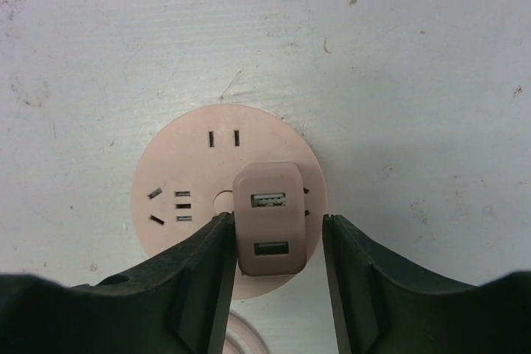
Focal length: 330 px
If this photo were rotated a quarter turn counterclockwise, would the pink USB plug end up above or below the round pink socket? above
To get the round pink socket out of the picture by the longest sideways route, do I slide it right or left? right
